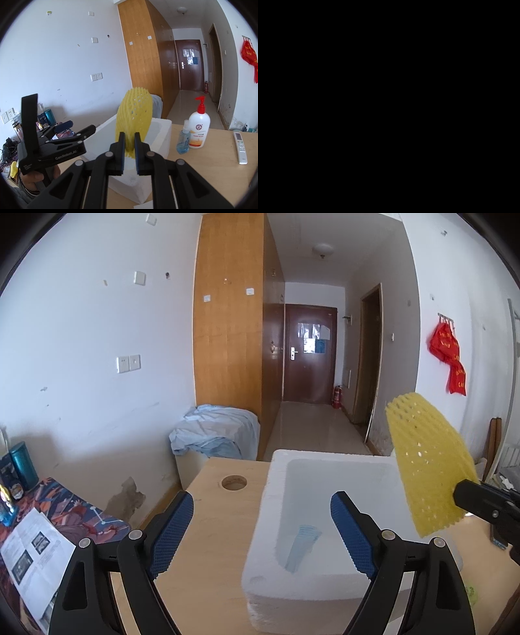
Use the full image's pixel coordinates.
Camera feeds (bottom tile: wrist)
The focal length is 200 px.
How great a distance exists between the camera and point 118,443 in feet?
2.804

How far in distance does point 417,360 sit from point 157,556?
1805mm

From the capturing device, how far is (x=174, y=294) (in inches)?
41.56

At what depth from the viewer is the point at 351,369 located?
9.839ft

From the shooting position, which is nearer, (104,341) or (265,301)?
(104,341)

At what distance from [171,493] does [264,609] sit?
58.89 inches

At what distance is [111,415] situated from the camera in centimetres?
78.8

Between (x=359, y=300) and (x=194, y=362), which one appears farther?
(x=359, y=300)

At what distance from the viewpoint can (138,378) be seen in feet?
3.098

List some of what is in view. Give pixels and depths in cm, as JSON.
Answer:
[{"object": "foam box", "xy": [328, 463], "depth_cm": 22.6}, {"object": "table", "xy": [208, 553], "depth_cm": 27.1}, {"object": "blue mask", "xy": [300, 547], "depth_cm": 20.9}]

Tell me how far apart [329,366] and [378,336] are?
1.502 meters

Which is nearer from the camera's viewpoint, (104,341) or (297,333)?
(104,341)

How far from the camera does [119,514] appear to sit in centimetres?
84.2

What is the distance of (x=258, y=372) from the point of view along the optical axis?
152.1 centimetres

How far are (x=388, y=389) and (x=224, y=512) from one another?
204.3 centimetres

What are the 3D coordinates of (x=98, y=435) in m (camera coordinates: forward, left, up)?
(0.713, 0.766, 0.014)

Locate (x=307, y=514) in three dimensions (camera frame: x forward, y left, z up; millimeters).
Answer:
(250, -62, -100)

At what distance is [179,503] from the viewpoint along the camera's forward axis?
96 millimetres
